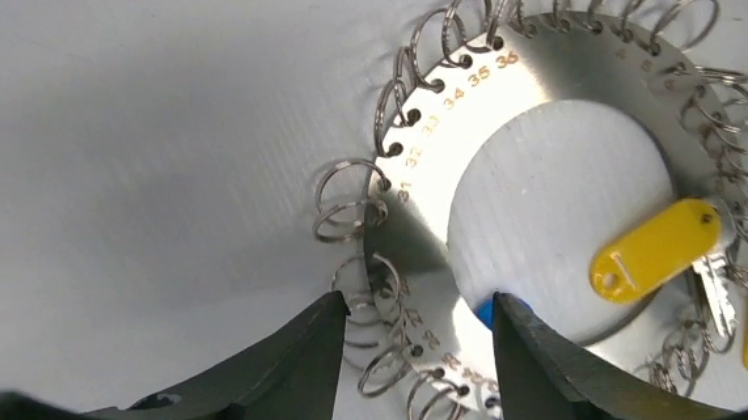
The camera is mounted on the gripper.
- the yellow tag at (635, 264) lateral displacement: 76 mm right
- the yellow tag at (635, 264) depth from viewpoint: 178 mm
